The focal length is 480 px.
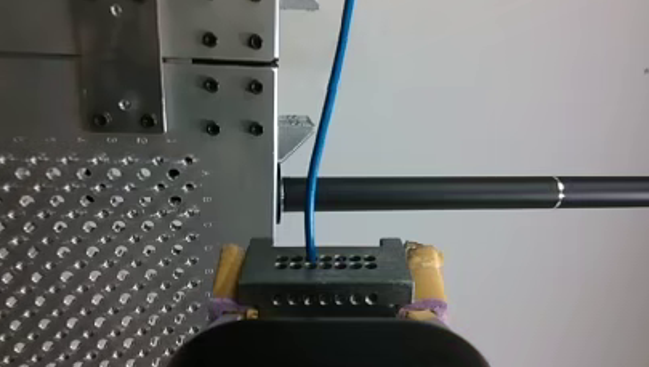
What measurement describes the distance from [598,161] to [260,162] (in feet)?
3.26

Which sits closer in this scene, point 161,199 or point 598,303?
point 161,199

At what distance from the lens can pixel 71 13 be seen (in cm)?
31.2

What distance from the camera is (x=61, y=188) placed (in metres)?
0.34

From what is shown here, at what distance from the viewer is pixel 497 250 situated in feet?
3.58

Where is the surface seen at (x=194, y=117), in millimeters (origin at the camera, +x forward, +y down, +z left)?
(340, -46, 91)

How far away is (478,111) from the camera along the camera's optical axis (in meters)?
1.02

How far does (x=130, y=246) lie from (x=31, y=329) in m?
0.10

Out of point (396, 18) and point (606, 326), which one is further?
point (606, 326)

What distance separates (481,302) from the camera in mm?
1126

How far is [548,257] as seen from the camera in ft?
3.65

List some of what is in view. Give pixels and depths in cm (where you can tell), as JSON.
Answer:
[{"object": "black post", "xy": [465, 194], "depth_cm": 42.1}, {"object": "black connector", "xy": [327, 290]}, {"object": "blue cable", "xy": [322, 132]}]

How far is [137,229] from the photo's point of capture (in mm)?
357

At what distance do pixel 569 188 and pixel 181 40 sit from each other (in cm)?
34.8

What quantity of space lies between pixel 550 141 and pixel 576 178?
678 mm

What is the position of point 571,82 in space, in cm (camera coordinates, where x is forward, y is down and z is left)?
(103.3, -21.4, -52.3)

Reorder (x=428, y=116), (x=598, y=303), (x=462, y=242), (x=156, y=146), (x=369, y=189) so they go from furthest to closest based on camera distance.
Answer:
(x=598, y=303) > (x=462, y=242) > (x=428, y=116) > (x=369, y=189) > (x=156, y=146)

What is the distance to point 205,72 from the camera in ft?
1.09
